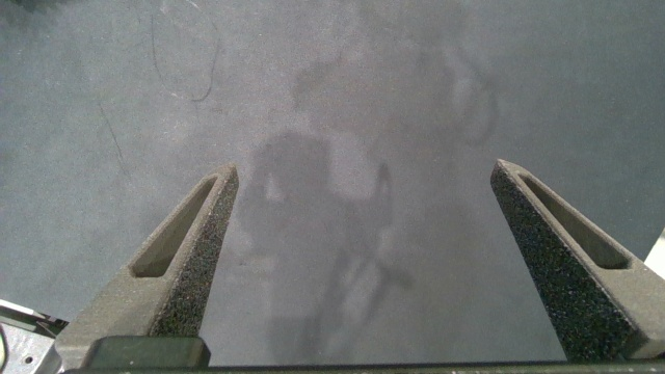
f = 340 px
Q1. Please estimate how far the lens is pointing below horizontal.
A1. 79 deg

